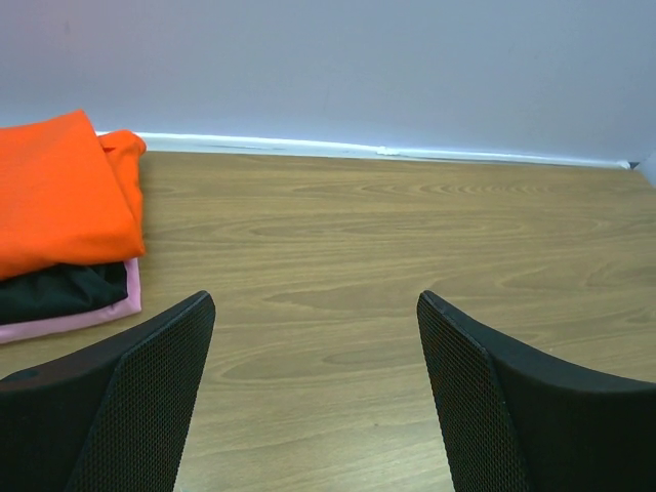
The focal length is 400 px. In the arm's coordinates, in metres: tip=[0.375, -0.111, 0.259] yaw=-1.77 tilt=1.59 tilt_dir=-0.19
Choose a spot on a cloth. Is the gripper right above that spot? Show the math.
Cloth: at (69, 179)
Where the gripper would land: (260, 461)
Gap right in the image ~ -0.204 m
Gap up in the image ~ 0.200 m
Image right, in the arm's axes = (cos(yaw), sin(yaw)) = (cos(-1.77), sin(-1.77)) = (-0.198, -0.980)
Image up, in the arm's axes = (-sin(yaw), cos(yaw)) = (0.980, -0.198)
Move = gap right * image right + gap up * image up = -0.204 * (-0.198, -0.980) + 0.200 * (0.980, -0.198) = (0.236, 0.160) m
Goal = tip + move = (0.375, -0.111) + (0.236, 0.160) = (0.611, 0.049) m
Distance to move = sqrt(0.236**2 + 0.160**2) = 0.285 m
Lined up (within 0.02 m)? 0.285 >= 0.02, so no
